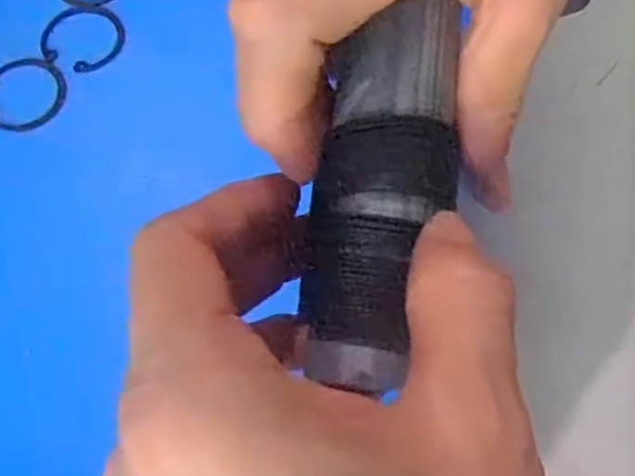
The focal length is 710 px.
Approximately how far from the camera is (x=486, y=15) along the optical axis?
171 millimetres

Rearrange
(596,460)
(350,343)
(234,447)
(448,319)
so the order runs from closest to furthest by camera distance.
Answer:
(234,447) < (448,319) < (350,343) < (596,460)

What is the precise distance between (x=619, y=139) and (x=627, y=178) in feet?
0.06

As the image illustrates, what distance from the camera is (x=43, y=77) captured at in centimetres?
31.5

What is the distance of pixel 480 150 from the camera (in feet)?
0.59

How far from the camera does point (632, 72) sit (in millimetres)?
320

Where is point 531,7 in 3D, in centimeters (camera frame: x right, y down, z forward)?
(5.2, -5.6, 16.9)

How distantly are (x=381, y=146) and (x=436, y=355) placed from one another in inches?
2.41

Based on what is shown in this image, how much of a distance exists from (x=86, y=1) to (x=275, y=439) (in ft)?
0.93

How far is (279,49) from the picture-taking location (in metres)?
0.14

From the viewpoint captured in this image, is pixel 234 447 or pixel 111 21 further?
pixel 111 21

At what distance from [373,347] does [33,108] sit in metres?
0.22

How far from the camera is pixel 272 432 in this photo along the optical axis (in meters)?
0.11

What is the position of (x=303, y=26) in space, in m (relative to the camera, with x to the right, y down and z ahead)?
(-0.003, -0.041, 0.137)

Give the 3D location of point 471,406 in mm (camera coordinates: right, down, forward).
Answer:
(26, 28, 119)

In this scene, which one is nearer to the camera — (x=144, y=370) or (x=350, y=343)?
(x=144, y=370)

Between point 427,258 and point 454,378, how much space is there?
0.03 meters

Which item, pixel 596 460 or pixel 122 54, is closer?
pixel 596 460

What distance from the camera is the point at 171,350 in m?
0.12

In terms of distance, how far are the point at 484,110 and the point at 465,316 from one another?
6.9 cm

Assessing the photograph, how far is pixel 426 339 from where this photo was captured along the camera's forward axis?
0.431 feet

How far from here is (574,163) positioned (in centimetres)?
30.3

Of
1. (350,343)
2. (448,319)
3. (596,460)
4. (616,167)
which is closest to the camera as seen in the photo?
(448,319)
